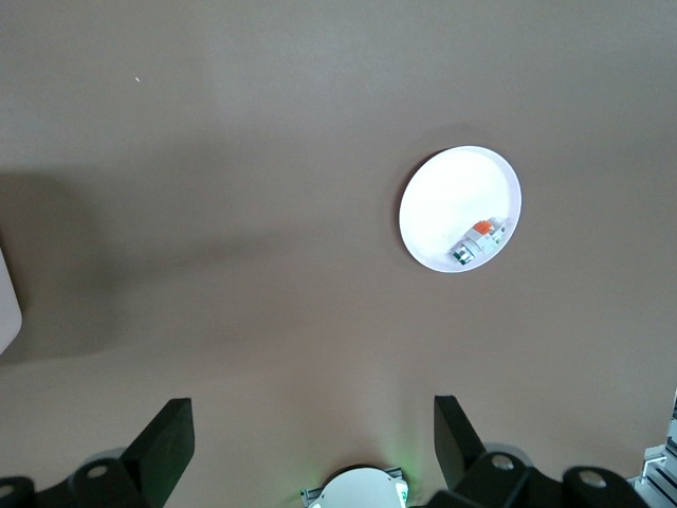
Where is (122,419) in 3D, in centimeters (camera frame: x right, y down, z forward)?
(-33.4, 25.0, 61.9)

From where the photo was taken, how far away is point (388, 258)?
605 mm

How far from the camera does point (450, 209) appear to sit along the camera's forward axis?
1.947 feet

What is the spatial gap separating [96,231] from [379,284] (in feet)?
1.278

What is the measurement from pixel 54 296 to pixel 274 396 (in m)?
0.342

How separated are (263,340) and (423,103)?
405 mm

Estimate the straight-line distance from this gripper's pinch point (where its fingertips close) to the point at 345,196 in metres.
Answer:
0.422

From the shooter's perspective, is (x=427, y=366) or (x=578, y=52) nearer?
(x=578, y=52)

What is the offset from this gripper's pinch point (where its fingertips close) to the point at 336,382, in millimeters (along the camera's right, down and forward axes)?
(4, 147, 502)

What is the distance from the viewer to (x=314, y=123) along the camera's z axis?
1.713ft

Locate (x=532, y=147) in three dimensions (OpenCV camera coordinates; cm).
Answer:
(27.6, -15.6, 58.6)

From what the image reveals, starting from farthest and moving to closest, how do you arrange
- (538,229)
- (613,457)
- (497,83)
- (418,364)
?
(613,457), (418,364), (538,229), (497,83)

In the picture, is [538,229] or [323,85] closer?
[323,85]

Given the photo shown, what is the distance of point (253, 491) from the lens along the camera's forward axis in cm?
71.5

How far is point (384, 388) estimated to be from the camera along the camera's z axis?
0.687 metres

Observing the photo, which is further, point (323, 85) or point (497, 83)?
point (497, 83)

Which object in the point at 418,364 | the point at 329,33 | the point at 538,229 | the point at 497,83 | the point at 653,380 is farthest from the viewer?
the point at 653,380

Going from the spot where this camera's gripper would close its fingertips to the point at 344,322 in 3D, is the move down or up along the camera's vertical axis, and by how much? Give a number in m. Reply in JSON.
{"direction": "down", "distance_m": 0.042}

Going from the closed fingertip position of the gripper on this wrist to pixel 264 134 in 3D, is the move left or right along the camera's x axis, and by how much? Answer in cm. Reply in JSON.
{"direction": "left", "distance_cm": 8.5}

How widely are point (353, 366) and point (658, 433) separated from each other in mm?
708

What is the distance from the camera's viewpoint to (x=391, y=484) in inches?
28.94

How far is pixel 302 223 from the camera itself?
22.21 inches

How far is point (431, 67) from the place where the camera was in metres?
0.524

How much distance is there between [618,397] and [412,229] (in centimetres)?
58.6

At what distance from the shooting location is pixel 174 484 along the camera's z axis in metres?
0.130

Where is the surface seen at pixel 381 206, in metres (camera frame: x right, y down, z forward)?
(0.057, -0.068, 0.576)

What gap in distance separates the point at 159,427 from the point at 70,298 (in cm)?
51.6
